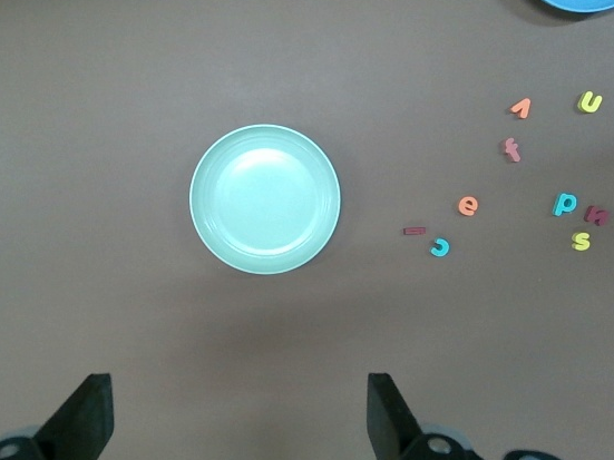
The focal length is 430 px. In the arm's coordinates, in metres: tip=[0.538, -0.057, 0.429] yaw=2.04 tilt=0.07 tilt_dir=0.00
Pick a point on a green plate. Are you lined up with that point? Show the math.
Green plate: at (263, 184)
Spot straight below the gripper: (271, 217)
Error right in the picture ≈ -0.010 m
Error up in the picture ≈ 0.045 m
Picture right, in the arm's axes = (cos(yaw), sin(yaw)) = (cos(2.04), sin(2.04)) = (-0.452, 0.892)
Picture up, in the arm's axes = (-sin(yaw), cos(yaw)) = (-0.892, -0.452)
Move = error right × picture right + error up × picture up = -0.010 × (-0.452, 0.892) + 0.045 × (-0.892, -0.452) = (-0.036, -0.029) m
New position = tip + move = (0.538, -0.057) + (-0.036, -0.029) = (0.502, -0.086) m
Distance to move = √((-0.036)² + (-0.029)²) = 0.046 m
Lined up (within 0.02 m)? 0.046 ≥ 0.02, so no
